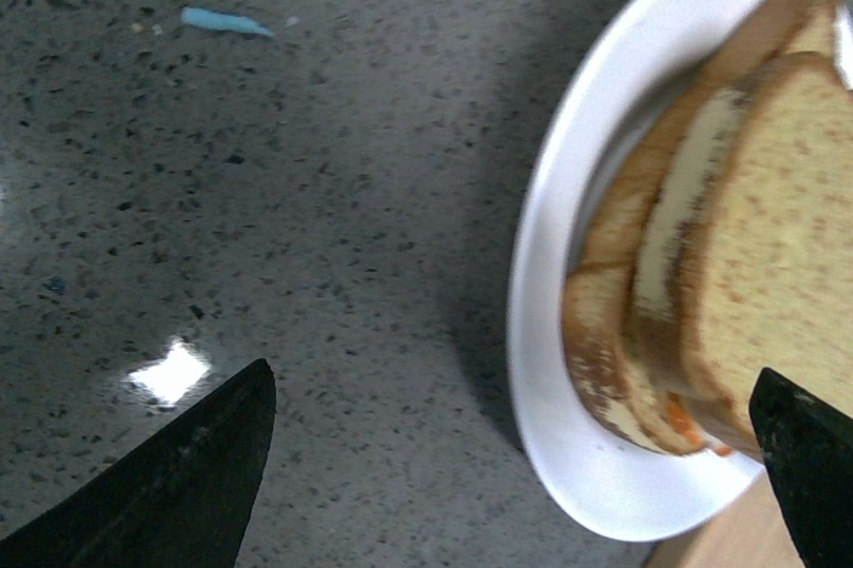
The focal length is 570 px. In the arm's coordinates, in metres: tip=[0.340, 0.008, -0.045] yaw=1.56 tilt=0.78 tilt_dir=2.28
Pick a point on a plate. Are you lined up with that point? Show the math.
Plate: pixel (624, 491)
Going straight down, the gripper lands at: (356, 354)
Offset right in the picture ≈ 0.088 m
Offset up in the picture ≈ -0.050 m
Picture right, in the arm's axes = (cos(yaw), sin(yaw)) = (cos(1.56), sin(1.56)) = (0.011, 1.000)
Picture up, in the arm's axes = (-sin(yaw), cos(yaw)) = (-1.000, 0.011)
Move = offset right × picture right + offset up × picture up = 0.088 × (0.011, 1.000) + (-0.050) × (-1.000, 0.011) = (0.051, 0.087) m
Goal = tip + move = (0.340, 0.008) + (0.051, 0.087) = (0.391, 0.095) m
Length of the move = √(0.051² + 0.087²) = 0.101 m
Lined up (within 0.02 m)? 0.101 ≥ 0.02, so no
